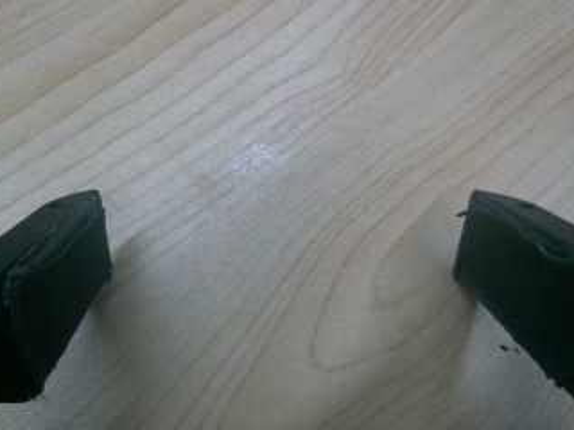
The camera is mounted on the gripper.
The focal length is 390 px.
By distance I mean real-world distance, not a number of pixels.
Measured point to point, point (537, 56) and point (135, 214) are 14.0 cm apart.
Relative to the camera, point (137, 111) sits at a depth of 11.5 cm.
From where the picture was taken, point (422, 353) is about 9.7 cm away.
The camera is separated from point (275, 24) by 13.4 cm.
